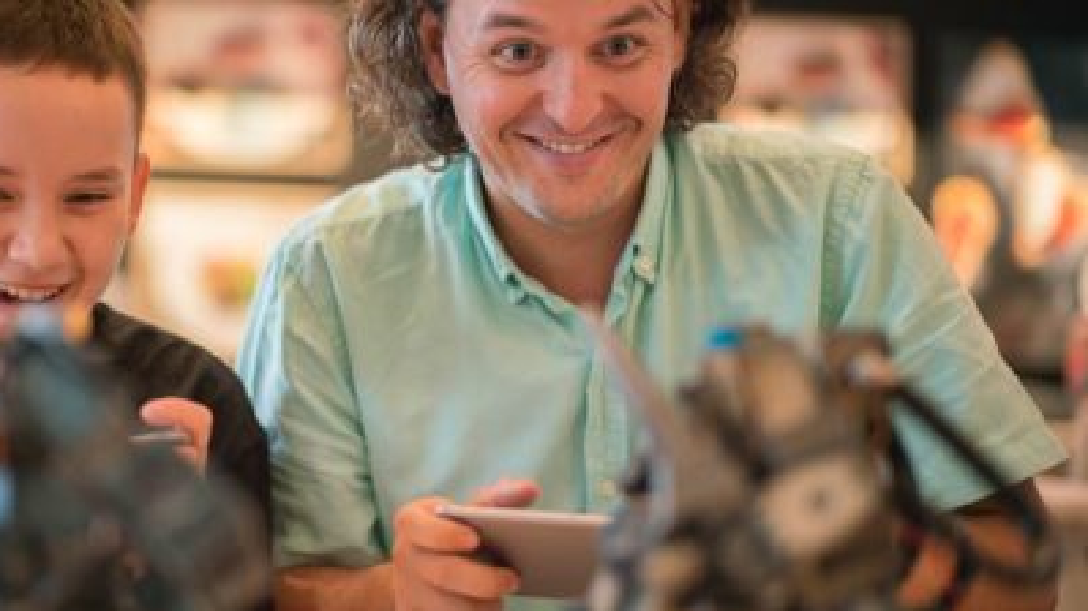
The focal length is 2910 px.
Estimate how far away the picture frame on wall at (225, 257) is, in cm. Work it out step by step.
Edges: (316, 185), (227, 362)
True span ≈ 24.1 cm
Span in the image = √((316 − 227)² + (362 − 185)²) = 198 px
Depth = focal length × true span / span in the image = 2910 × 24.1 / 198 = 354.2 cm
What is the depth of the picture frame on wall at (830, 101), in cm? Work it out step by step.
Edges: (721, 114), (911, 114)
True span ≈ 24.9 cm
Span in the image = 911 − 721 = 190 px
Depth = focal length × true span / span in the image = 2910 × 24.9 / 190 = 381.4 cm
